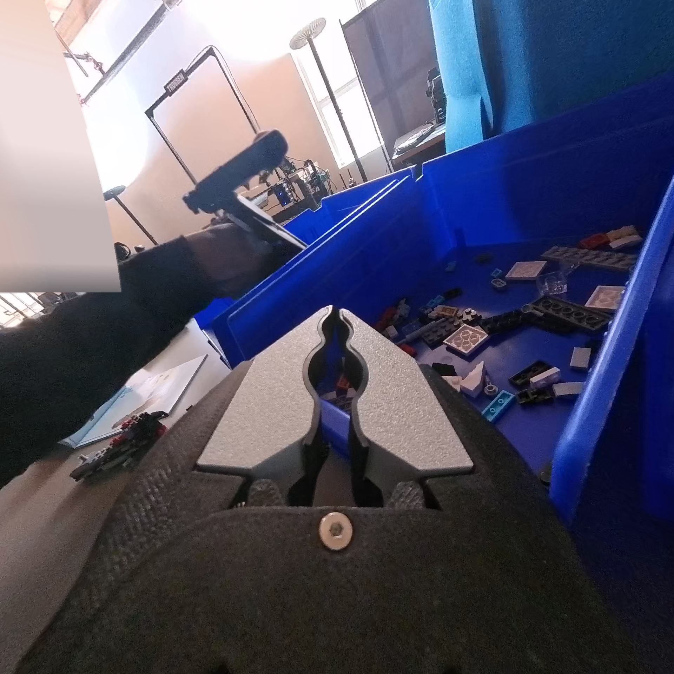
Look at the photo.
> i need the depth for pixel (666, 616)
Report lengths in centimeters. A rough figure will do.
Pixel (666, 616) sits about 9 cm away.
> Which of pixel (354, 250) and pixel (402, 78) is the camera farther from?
Pixel (402, 78) sits farther back.
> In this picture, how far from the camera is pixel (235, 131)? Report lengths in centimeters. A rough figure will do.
339 cm or so.
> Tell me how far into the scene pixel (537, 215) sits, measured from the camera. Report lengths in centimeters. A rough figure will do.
Around 27 cm.
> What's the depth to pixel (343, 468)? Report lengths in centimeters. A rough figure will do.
Its depth is about 19 cm.
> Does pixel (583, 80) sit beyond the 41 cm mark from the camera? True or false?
false
